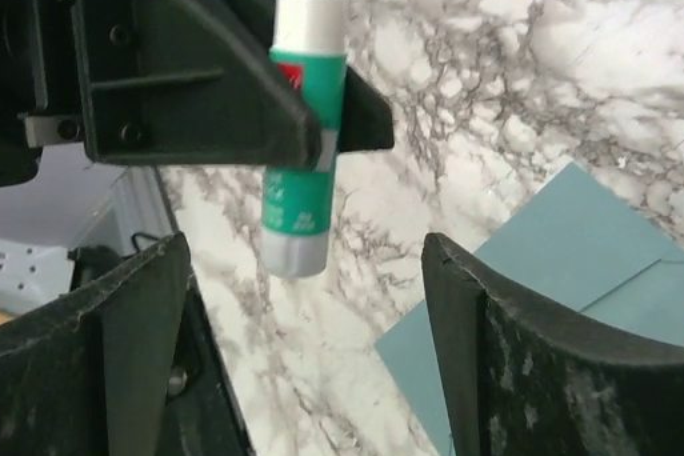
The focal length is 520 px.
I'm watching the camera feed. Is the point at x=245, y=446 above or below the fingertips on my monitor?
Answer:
below
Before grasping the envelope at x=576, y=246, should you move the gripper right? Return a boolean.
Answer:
true
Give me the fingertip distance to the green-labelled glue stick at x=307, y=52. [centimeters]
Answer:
approximately 5.6 cm
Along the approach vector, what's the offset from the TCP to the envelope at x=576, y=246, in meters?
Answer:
approximately 0.123 m
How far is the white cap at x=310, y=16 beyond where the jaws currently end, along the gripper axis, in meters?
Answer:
approximately 0.025 m
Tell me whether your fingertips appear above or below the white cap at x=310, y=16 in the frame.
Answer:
below
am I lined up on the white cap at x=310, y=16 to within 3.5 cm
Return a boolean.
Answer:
false
